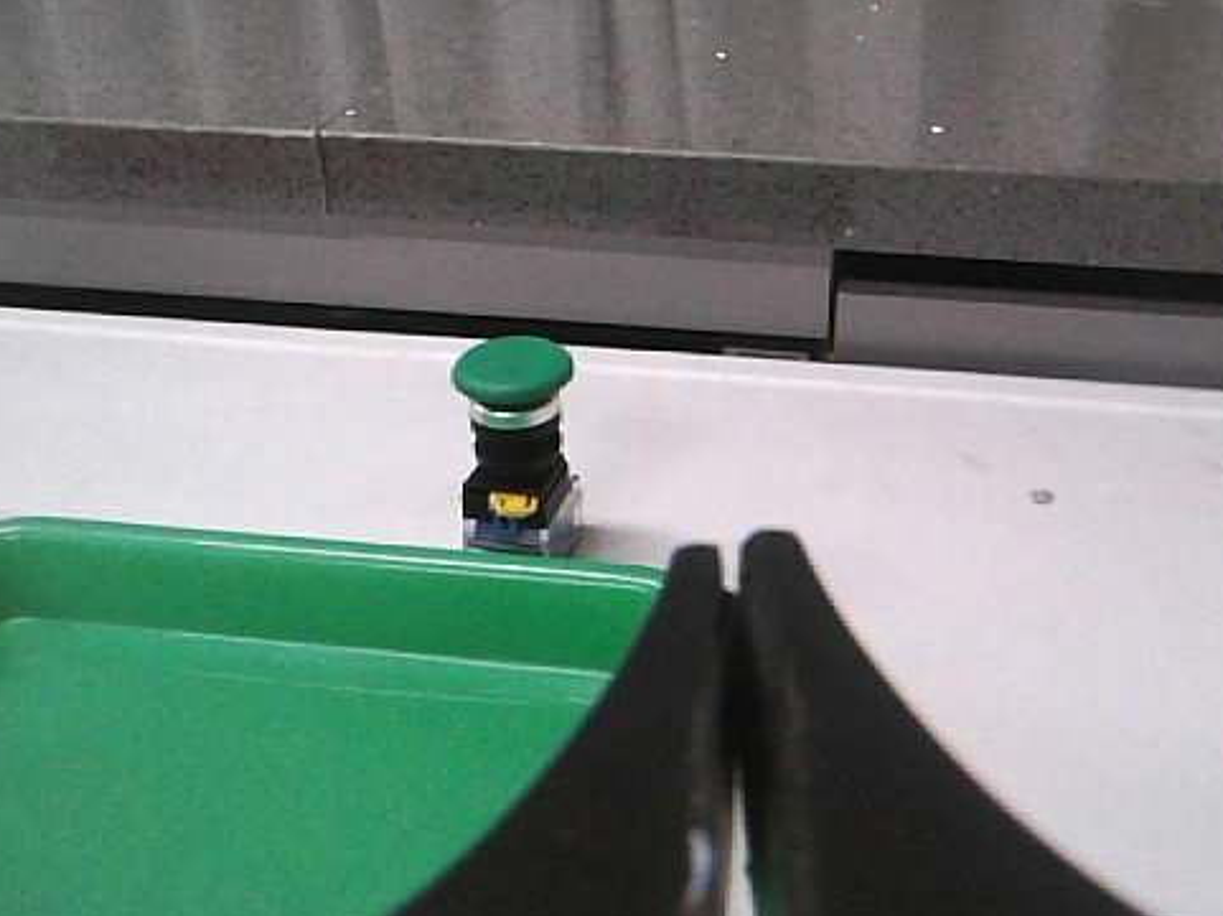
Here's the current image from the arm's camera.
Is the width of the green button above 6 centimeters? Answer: no
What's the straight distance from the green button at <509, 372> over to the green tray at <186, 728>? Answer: The green tray at <186, 728> lies at a distance from the green button at <509, 372> of about 13.4 centimeters.
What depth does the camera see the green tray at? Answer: The green tray has a depth from the camera of 35.5 centimeters.
